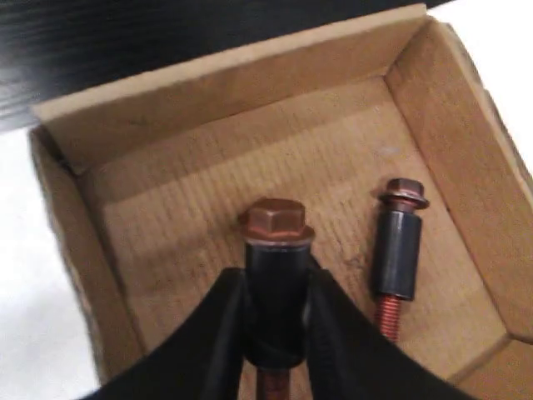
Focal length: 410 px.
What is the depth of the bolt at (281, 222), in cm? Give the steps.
Real span ≈ 1.6 cm
Edge pixels: (246, 222), (305, 222)
Span in the image = 305 − 246 = 59 px
Distance from the camera = focal length × real span / span in the image = 410 × 1.6 / 59 = 11.1 cm
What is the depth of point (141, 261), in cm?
15.4
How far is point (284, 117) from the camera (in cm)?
18.3
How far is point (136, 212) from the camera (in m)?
0.157
